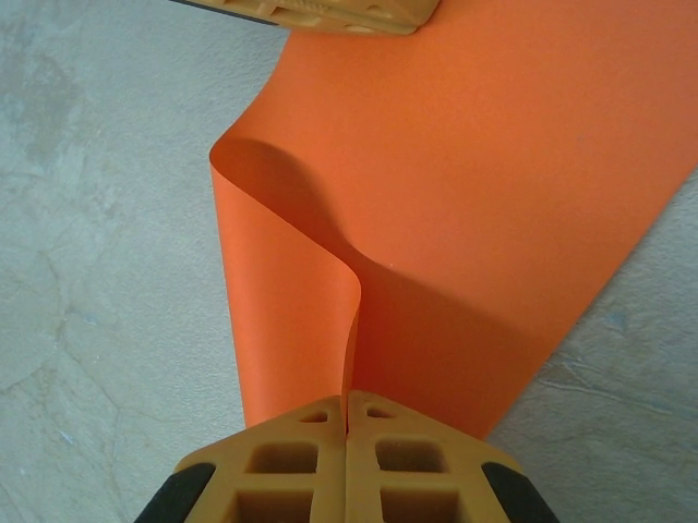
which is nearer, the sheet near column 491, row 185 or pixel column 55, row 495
sheet near column 491, row 185
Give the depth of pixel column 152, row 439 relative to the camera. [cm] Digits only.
13.9
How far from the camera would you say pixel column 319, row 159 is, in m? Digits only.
0.108
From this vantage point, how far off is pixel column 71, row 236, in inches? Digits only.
6.5
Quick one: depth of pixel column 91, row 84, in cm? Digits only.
16.4
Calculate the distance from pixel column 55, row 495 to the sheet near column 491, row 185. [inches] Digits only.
7.6
